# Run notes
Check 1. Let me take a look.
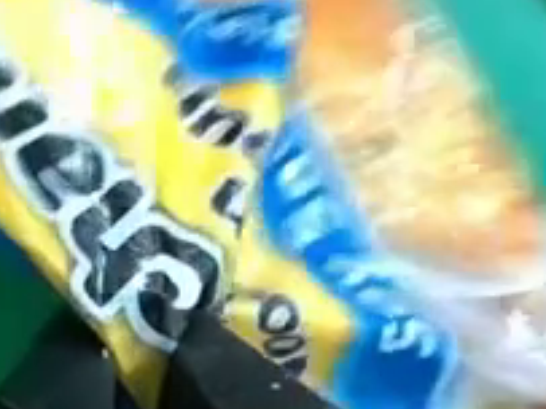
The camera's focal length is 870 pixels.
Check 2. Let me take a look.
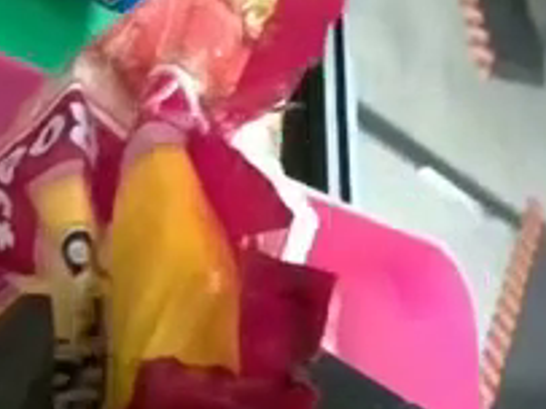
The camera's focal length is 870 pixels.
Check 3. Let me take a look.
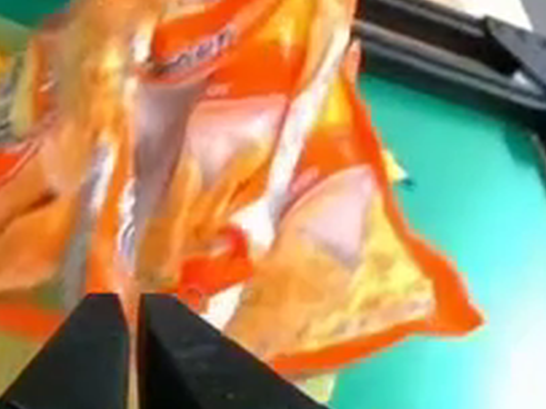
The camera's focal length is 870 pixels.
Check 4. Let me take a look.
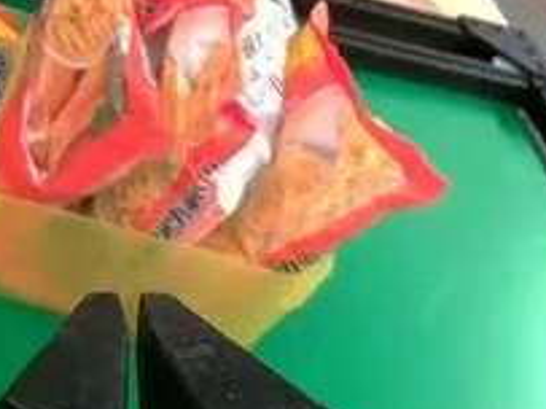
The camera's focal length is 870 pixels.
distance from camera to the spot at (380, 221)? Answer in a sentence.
The range from the camera to the spot at (380, 221) is 51.9 cm.
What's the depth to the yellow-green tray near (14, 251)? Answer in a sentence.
The yellow-green tray near (14, 251) sits 33.7 cm from the camera.
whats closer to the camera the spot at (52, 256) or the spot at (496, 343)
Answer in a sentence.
Between the spot at (52, 256) and the spot at (496, 343), the one that comes first in depth is the spot at (52, 256).
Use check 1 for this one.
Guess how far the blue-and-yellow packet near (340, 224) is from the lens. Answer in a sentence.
The distance between the lens and the blue-and-yellow packet near (340, 224) is 12.9 cm.
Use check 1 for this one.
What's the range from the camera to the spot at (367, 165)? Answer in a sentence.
The distance between the lens and the spot at (367, 165) is 13.7 cm.
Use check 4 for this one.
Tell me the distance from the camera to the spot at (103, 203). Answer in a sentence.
The spot at (103, 203) lies at roughly 33.1 cm from the camera.
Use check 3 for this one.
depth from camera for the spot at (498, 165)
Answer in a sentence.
The range from the camera to the spot at (498, 165) is 56.9 cm.
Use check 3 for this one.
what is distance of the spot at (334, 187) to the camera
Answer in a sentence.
The distance between the lens and the spot at (334, 187) is 30.8 cm.
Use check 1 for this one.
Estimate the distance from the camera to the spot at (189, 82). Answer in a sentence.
The camera is separated from the spot at (189, 82) by 11.2 cm.
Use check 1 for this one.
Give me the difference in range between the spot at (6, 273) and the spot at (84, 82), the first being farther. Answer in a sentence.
Taking the spot at (84, 82) as the reference, the spot at (6, 273) is farther away by 5.1 cm.
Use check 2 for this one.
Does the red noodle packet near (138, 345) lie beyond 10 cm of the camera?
nope
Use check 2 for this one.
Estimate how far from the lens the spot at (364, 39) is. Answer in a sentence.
The scene depth at the spot at (364, 39) is 212.1 cm.
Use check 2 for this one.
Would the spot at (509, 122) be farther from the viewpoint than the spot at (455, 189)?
yep
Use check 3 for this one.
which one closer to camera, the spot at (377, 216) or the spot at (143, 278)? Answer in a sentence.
Looking at the spot at (377, 216) and the spot at (143, 278), the camera sits closer to the spot at (143, 278).
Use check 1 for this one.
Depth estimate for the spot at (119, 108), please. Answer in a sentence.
The estimated depth of the spot at (119, 108) from the camera is 10.3 cm.
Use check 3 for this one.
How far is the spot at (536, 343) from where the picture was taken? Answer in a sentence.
The camera is separated from the spot at (536, 343) by 49.2 cm.
